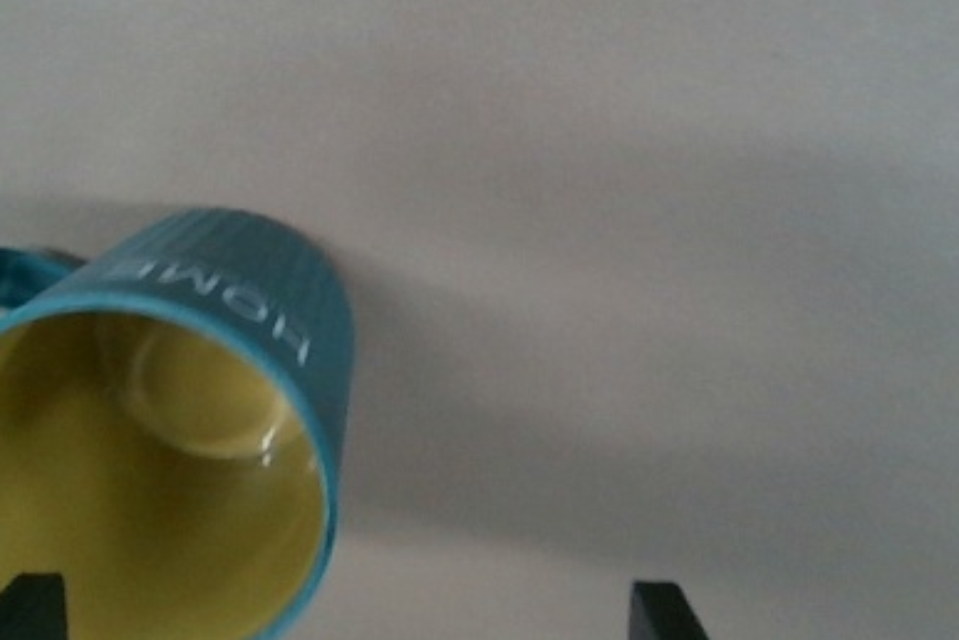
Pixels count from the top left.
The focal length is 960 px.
After the wrist spins the camera 360 degrees about its viewing axis, where does the cup at (130, 435) appear, right or left?
Left.
With the camera turning rightward, would whatever is at the centre of the current view leave the shot later or earlier than the cup at (130, 435)?
Later.
